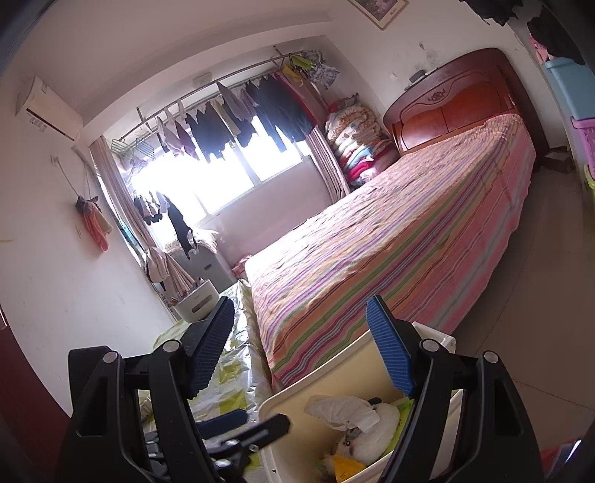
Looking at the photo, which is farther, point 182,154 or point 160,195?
point 182,154

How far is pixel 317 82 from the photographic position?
2.405m

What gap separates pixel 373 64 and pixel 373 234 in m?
2.360

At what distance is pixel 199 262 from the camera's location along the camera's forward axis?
2.189 m

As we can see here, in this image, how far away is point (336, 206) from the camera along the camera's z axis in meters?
1.623

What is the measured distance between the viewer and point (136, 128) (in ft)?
6.048

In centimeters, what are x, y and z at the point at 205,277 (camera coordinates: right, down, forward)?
(-98.0, 36.2, 225.2)

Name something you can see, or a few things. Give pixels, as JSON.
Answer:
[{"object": "wall air conditioner", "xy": [48, 108]}]

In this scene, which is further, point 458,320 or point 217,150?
point 217,150

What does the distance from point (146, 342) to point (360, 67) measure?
129.05 inches

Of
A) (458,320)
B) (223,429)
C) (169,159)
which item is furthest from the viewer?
(169,159)

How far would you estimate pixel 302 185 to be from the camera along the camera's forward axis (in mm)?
3100

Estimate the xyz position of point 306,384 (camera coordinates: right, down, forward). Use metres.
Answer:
(0.010, 0.185, 0.258)

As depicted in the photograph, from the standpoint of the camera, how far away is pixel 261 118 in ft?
7.987

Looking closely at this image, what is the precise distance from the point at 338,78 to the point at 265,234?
2.361 m

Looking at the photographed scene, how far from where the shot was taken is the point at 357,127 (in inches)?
94.92

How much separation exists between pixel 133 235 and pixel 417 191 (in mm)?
2122

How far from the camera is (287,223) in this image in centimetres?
304.8
